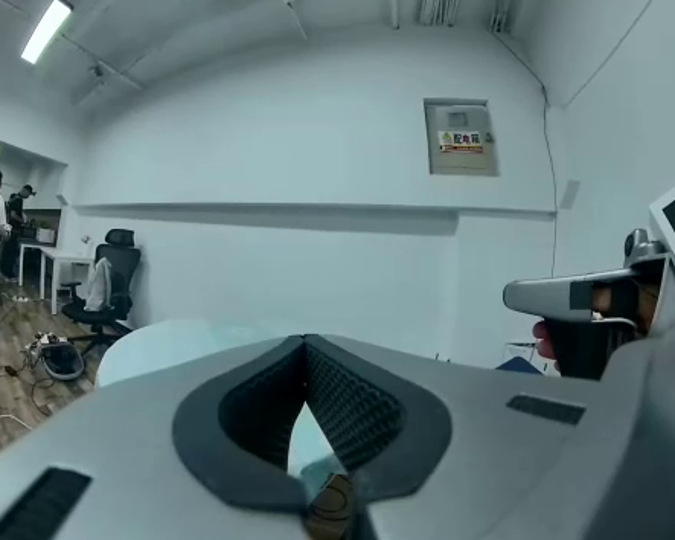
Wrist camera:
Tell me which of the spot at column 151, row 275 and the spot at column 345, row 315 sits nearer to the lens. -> spot at column 345, row 315
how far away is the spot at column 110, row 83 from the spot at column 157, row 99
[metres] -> 0.83
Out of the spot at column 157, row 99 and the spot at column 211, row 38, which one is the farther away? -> spot at column 157, row 99
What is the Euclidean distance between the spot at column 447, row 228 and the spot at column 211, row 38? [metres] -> 2.55
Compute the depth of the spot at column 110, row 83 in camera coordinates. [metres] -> 1.35
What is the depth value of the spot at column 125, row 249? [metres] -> 1.66
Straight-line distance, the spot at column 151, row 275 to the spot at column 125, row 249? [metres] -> 0.37
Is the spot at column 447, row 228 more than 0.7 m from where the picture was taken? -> yes
